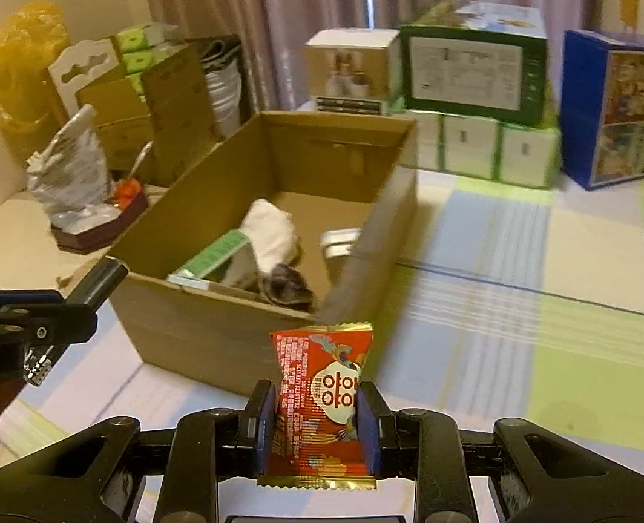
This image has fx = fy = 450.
Which one is closer up, the surface at (143, 202) or the surface at (201, 100)?
1) the surface at (143, 202) 2) the surface at (201, 100)
1)

Which one is closer up, the surface at (104, 482) or the surface at (69, 53)?
1) the surface at (69, 53) 2) the surface at (104, 482)
2)

Which one is closer up, the surface at (158, 121) or the surface at (607, 376)?
1) the surface at (607, 376) 2) the surface at (158, 121)
1)

So how far away from us is the surface at (24, 211) in this picture?
1) 2.55 meters 2) 1.36 meters
2)

Measure the straight-line distance from the surface at (69, 53) to the surface at (158, 121).
1) 0.34 meters 2) 0.50 meters
2)

